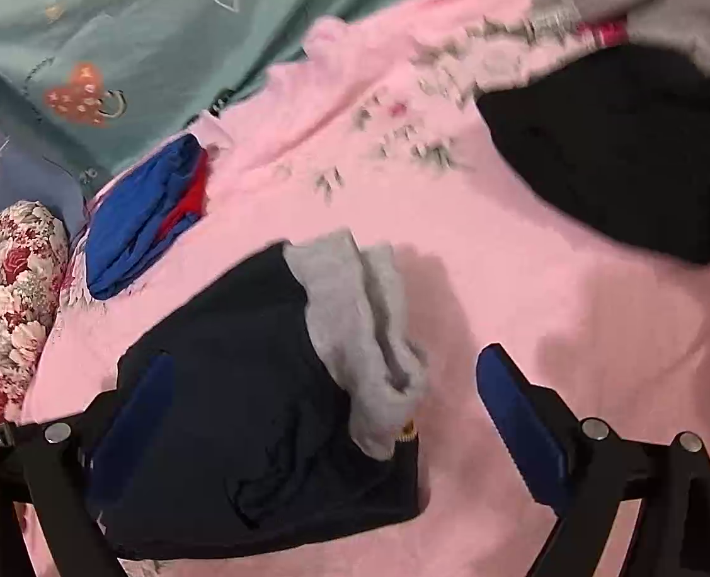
From where the picture was taken, the spot at (48, 52) is about 16 in away.
Looking through the camera, the spot at (30, 55) is about 16 in away.
The estimated depth of the spot at (38, 241) from the camera is 21 in.
Between the spot at (64, 308) and the spot at (462, 489), the one that lies farther from the camera is the spot at (64, 308).
